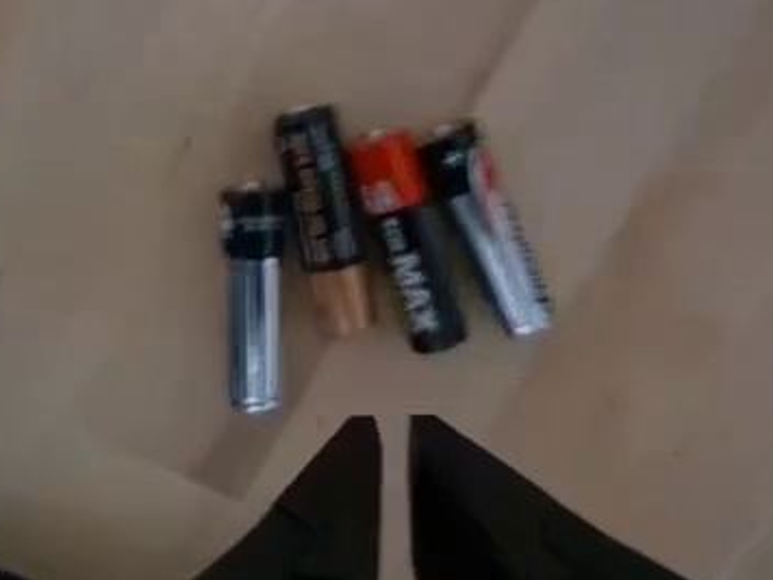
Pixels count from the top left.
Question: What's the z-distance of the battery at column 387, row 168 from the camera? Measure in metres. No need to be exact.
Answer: 0.15

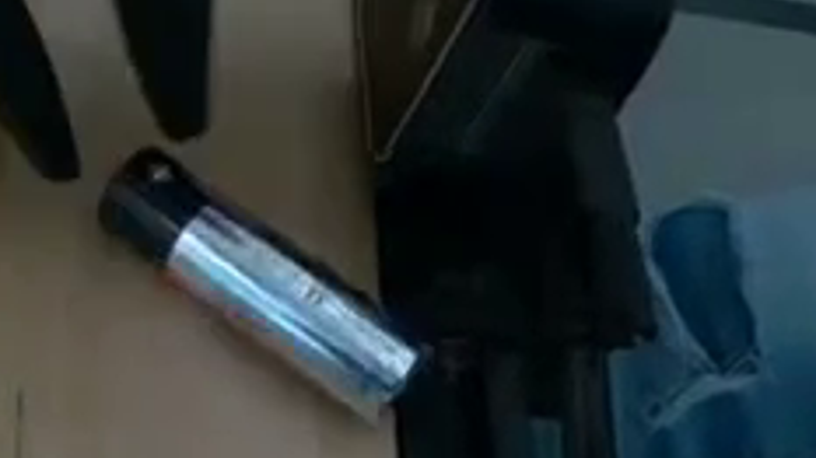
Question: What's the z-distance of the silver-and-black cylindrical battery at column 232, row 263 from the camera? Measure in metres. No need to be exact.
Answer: 0.16

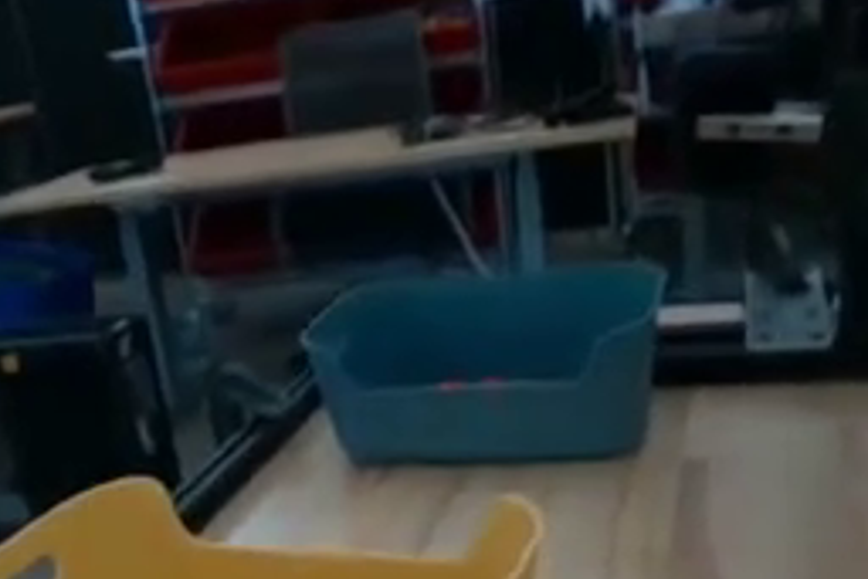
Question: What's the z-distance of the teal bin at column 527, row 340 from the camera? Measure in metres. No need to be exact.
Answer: 0.71

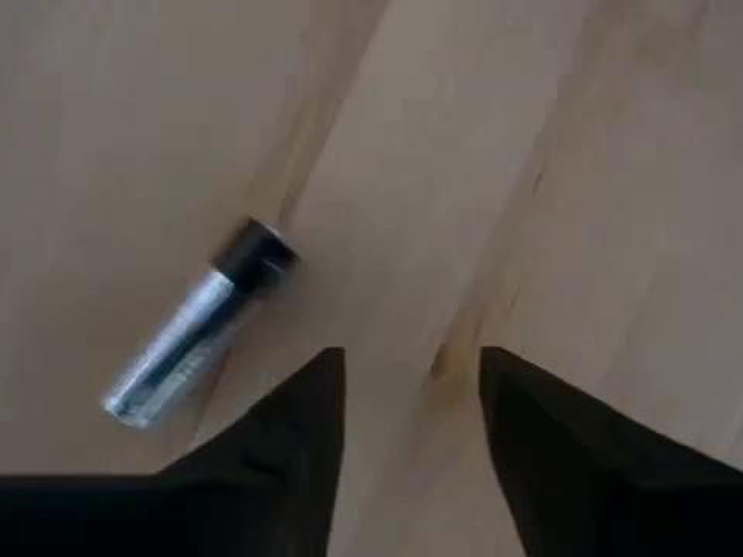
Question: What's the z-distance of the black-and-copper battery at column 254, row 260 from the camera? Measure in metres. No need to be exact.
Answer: 0.11

